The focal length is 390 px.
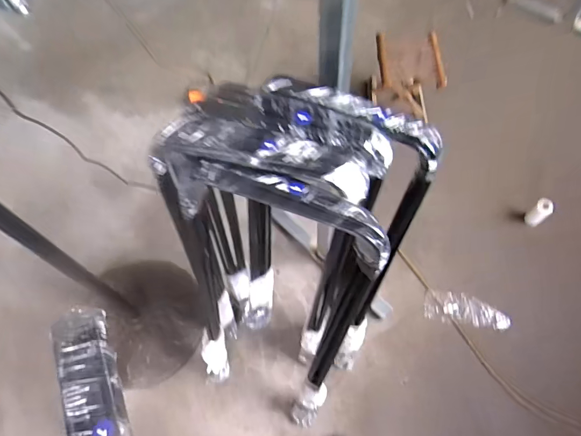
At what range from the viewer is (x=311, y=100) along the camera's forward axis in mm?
644

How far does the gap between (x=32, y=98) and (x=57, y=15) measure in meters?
0.64

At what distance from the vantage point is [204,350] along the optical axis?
109.7 cm

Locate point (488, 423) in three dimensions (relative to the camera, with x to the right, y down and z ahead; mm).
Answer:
(634, 659, 1260)

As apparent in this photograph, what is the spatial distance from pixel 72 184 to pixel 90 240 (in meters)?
0.24

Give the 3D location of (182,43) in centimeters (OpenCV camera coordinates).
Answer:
(-54.9, -88.6, 200.4)

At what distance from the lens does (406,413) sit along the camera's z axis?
126.0cm

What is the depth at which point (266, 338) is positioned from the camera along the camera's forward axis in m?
1.29

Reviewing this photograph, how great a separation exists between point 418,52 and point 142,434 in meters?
1.66

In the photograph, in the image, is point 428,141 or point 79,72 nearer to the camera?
point 428,141

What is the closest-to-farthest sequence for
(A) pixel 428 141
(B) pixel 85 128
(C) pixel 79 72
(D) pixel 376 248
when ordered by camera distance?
(D) pixel 376 248, (A) pixel 428 141, (B) pixel 85 128, (C) pixel 79 72

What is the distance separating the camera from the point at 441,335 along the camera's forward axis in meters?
1.33

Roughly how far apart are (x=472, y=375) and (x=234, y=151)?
116.3 cm

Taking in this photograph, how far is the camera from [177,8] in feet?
6.92

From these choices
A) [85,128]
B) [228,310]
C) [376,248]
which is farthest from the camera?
[85,128]

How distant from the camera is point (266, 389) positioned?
4.016ft

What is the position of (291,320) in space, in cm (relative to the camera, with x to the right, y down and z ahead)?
(0.5, 36.0, 138.2)

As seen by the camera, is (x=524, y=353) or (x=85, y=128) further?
(x=85, y=128)

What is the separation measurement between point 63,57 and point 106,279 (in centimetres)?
126.5

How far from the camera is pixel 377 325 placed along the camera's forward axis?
1.29 m

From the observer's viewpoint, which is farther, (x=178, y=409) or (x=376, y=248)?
(x=178, y=409)

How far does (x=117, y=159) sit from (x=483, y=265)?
4.940 ft

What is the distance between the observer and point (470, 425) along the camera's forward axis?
1.26m
